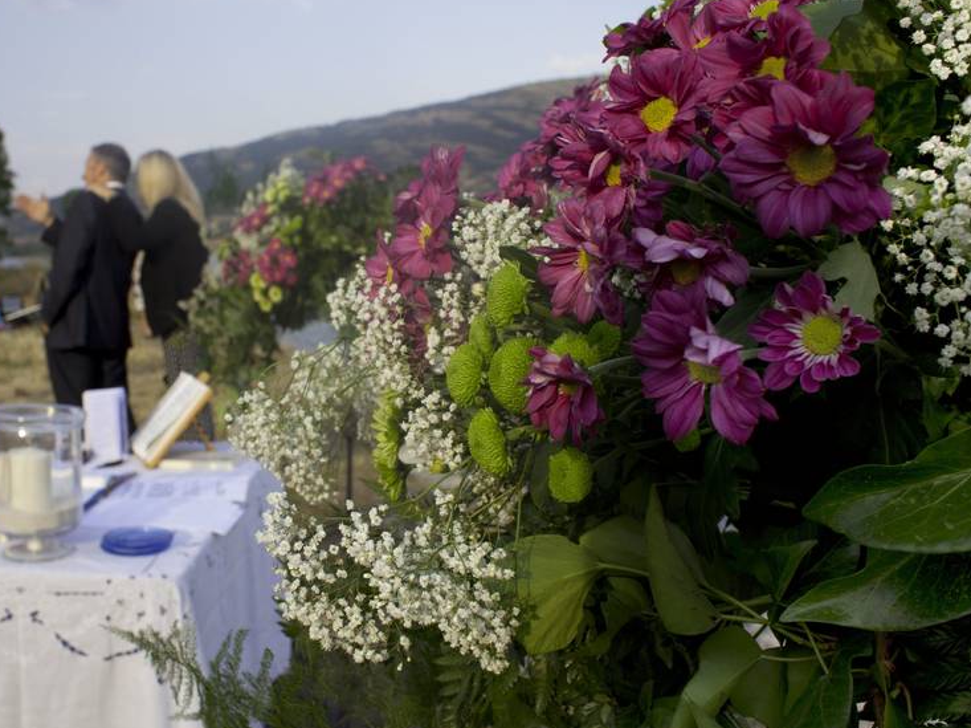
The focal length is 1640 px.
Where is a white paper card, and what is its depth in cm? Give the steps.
Pixel: (105, 423)
Opposite edges: (105, 389), (106, 462)
Apparent span = √((106 - 105)² + (462 - 389)²) = 73 px
Actual span ≈ 12.9 cm
Depth = focal length · actual span / apparent span = 1640 · 12.9 / 73 = 289.8 cm
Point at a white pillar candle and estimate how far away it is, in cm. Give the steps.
Pixel: (24, 491)
Opposite edges: (20, 446), (28, 533)
Apparent span = √((28 - 20)² + (533 - 446)²) = 87 px
Actual span ≈ 12.6 cm
Depth = focal length · actual span / apparent span = 1640 · 12.6 / 87 = 237.5 cm
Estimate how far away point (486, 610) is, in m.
1.394
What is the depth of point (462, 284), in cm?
147.4
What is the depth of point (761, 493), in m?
1.393
